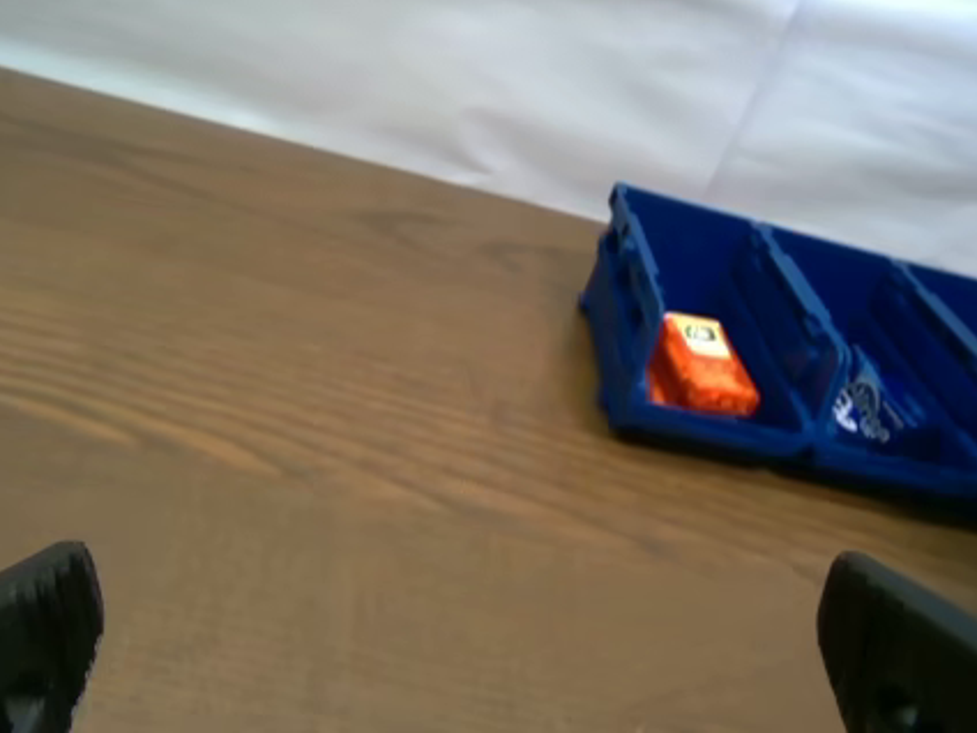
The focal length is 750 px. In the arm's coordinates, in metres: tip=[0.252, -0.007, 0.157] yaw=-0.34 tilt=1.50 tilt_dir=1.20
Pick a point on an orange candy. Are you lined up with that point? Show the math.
Orange candy: at (699, 374)
Going straight down, the gripper lands: below the picture
Offset right in the picture ≈ 0.150 m
Offset up in the picture ≈ 0.257 m
Picture right, in the arm's axes = (cos(yaw), sin(yaw)) = (cos(-0.34), sin(-0.34)) = (0.943, -0.333)
Picture up, in the arm's axes = (-sin(yaw), cos(yaw)) = (0.333, 0.943)
Move = offset right × picture right + offset up × picture up = 0.150 × (0.943, -0.333) + 0.257 × (0.333, 0.943) = (0.227, 0.192) m
Target = tip + move = (0.252, -0.007) + (0.227, 0.192) = (0.479, 0.185) m
Distance to move = √(0.227² + 0.192²) = 0.297 m
Lined up (within 0.02 m)? 0.297 ≥ 0.02, so no
